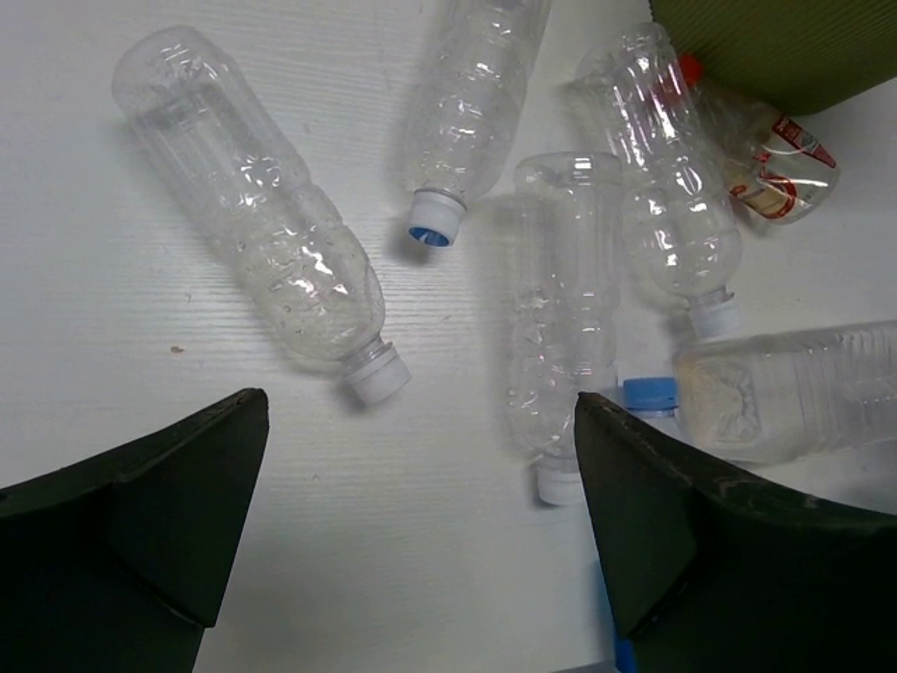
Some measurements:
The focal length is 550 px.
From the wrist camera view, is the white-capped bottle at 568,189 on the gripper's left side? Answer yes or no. no
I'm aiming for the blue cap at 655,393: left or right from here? right
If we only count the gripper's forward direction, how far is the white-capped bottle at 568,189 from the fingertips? 0.177 metres
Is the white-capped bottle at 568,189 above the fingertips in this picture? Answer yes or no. yes
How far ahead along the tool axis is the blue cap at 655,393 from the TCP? 0.111 metres
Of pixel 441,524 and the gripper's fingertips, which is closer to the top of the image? the gripper's fingertips
